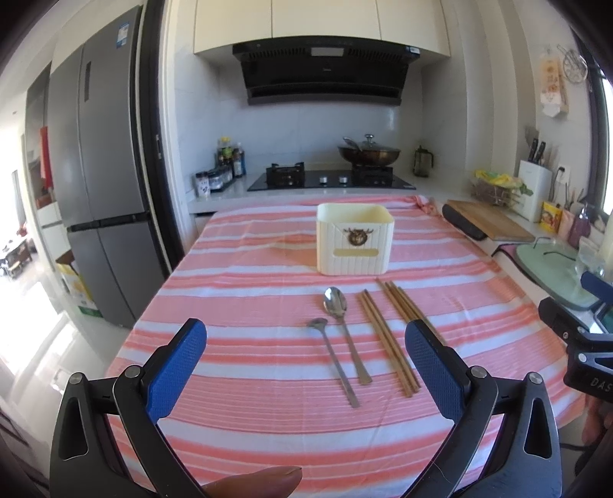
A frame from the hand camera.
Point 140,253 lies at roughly 945 millimeters from the camera.
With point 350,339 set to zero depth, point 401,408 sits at -117 millimeters.
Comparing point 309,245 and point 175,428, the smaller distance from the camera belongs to point 175,428.
